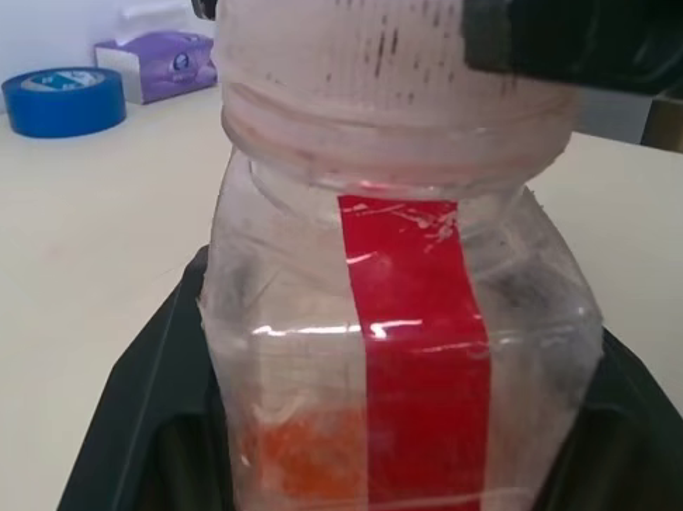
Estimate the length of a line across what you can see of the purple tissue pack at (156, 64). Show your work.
Real span ≈ 8.0 cm
Endpoints: (151, 32), (163, 99)
Span in the image = √((163 − 151)² + (99 − 32)²) = 68 px
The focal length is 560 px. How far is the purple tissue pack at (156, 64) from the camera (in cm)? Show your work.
Depth = focal length × real span ÷ span in the image = 560 × 8.0 ÷ 68 = 65.9 cm
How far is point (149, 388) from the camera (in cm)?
6.0
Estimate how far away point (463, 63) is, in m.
0.06
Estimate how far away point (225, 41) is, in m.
0.06
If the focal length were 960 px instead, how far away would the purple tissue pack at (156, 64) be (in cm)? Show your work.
Depth = focal length × real span ÷ span in the image = 960 × 8.0 ÷ 68 = 112.9 cm
